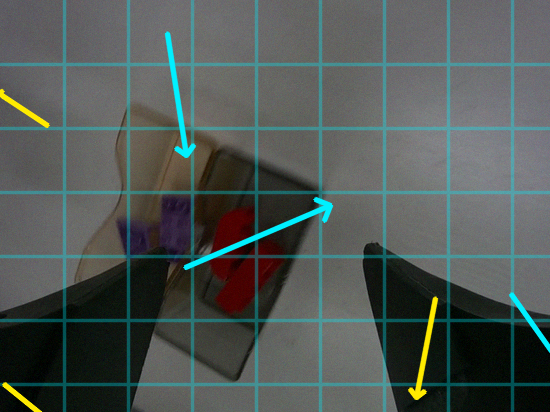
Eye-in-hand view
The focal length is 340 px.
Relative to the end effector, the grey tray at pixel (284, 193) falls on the right.
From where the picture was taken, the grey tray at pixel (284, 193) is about 29 cm away.
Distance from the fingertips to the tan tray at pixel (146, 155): 22 cm.
